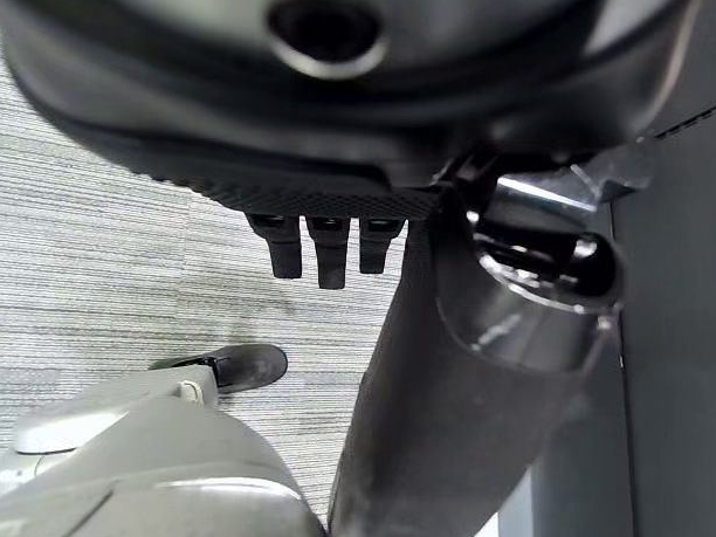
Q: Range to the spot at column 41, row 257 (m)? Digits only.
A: 0.511
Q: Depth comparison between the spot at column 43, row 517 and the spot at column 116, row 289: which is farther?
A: spot at column 116, row 289
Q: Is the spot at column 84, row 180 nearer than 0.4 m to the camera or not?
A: Nope.
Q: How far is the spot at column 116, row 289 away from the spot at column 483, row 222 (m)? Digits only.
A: 0.593
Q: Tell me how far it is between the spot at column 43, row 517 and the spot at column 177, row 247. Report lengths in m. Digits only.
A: 0.515
